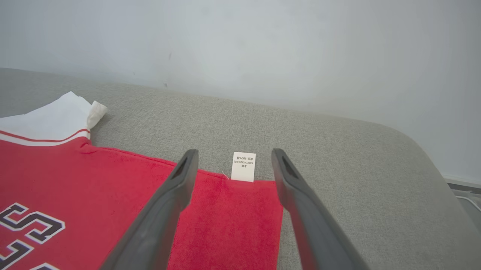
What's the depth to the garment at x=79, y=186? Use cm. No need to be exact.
Around 19 cm.

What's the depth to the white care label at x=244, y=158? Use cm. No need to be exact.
Around 21 cm.

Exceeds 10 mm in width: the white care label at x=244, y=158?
Yes.

